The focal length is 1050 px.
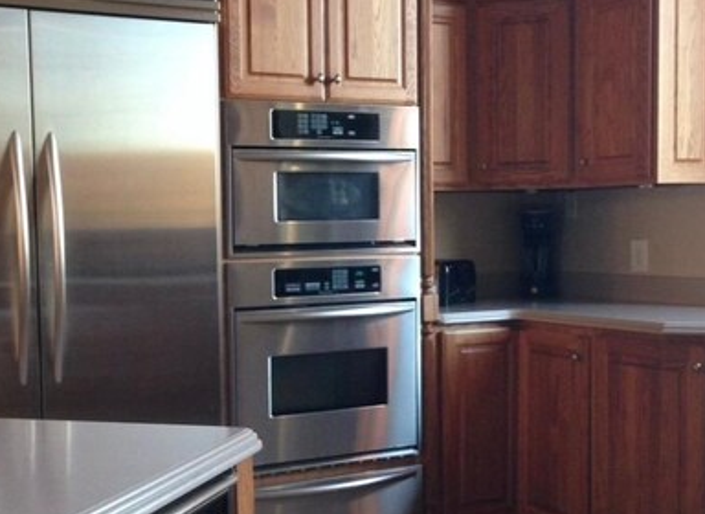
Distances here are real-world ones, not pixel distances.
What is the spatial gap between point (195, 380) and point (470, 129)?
4.95ft

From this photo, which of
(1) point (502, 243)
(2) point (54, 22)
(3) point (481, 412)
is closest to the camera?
(2) point (54, 22)

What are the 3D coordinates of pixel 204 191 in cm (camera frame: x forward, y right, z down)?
(321, -45, -20)

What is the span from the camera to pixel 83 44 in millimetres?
3003

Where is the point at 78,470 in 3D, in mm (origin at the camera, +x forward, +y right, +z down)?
(1431, -380, 296)

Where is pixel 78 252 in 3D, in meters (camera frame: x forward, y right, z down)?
(3.00, -0.79, -0.01)

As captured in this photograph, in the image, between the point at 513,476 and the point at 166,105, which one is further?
the point at 513,476

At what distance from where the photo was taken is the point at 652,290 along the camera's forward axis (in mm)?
3965

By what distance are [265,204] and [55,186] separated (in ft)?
2.25

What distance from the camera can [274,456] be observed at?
11.0 ft

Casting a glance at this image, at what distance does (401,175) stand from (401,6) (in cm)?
57

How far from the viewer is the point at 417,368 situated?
3.60 m

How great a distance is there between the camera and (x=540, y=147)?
3.95 metres

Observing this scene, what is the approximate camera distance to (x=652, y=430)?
3.30m

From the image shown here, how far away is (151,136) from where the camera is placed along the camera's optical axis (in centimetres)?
312

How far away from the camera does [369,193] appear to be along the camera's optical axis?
11.6ft

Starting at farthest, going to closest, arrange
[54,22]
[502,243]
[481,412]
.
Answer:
[502,243]
[481,412]
[54,22]

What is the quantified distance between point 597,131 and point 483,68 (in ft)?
1.64

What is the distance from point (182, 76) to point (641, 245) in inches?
74.0

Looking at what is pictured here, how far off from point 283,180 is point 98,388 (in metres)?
0.89

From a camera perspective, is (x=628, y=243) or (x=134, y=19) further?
(x=628, y=243)

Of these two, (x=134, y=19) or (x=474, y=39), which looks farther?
(x=474, y=39)

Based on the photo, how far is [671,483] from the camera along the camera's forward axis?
3.25 metres
